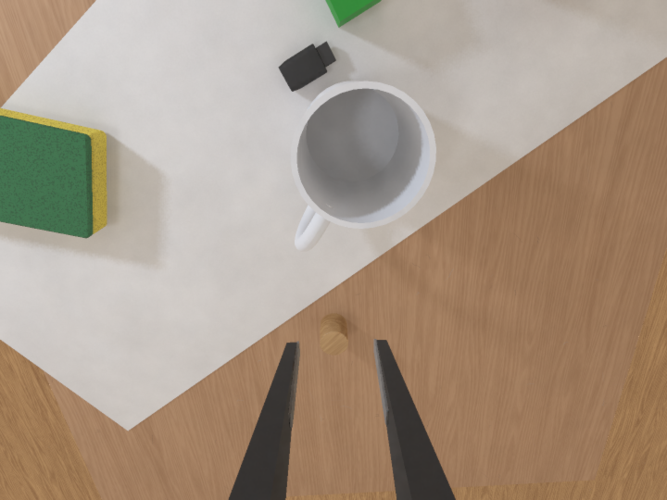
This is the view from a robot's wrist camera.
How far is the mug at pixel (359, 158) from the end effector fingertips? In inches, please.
Around 7.1 inches
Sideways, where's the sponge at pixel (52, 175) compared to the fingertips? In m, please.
Left by 0.184 meters
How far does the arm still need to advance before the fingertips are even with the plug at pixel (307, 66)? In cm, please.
Around 17.2 centimeters
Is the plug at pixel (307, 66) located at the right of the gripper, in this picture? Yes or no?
No
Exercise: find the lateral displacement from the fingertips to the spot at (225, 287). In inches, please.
Left by 3.5 inches
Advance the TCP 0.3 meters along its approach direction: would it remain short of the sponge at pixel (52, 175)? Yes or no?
No
